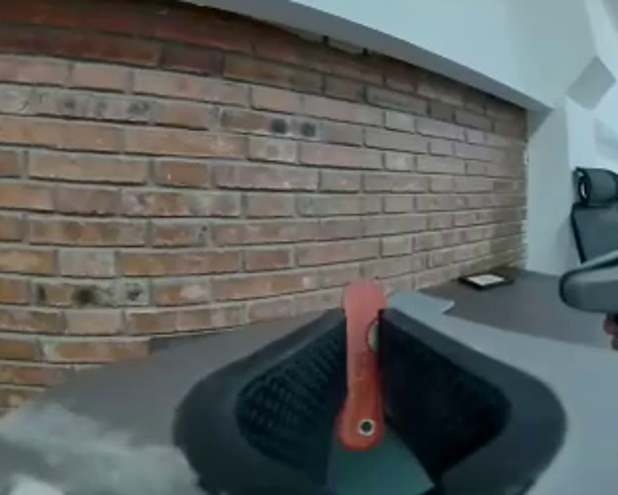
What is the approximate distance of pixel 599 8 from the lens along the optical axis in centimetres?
62.8

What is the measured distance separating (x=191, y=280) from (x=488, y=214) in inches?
36.48

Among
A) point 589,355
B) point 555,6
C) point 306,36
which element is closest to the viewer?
point 589,355

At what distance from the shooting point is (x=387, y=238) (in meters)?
0.753

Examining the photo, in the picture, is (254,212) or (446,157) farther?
(446,157)

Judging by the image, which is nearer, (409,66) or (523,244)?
(409,66)

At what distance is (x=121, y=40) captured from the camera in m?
0.420

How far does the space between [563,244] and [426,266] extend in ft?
2.074

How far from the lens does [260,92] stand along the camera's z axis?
549mm

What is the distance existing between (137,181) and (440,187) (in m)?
0.759

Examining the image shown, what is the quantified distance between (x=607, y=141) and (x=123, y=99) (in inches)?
75.41

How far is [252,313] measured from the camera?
25.37 inches

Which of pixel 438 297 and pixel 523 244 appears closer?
pixel 438 297

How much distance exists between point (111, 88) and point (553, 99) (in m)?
1.388

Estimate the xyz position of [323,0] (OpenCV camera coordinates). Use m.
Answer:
(0.016, -0.452, 0.428)

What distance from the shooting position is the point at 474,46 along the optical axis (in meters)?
0.601

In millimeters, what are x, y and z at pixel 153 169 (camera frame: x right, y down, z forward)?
(-285, -128, 506)

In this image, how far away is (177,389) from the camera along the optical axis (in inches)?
18.19

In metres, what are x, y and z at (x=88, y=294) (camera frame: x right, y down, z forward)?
(-0.397, 0.103, 0.506)

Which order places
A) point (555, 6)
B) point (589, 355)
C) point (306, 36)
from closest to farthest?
point (589, 355) < point (306, 36) < point (555, 6)

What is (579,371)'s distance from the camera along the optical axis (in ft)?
1.346

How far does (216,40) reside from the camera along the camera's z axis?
1.595ft

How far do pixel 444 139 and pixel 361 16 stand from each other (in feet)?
1.526
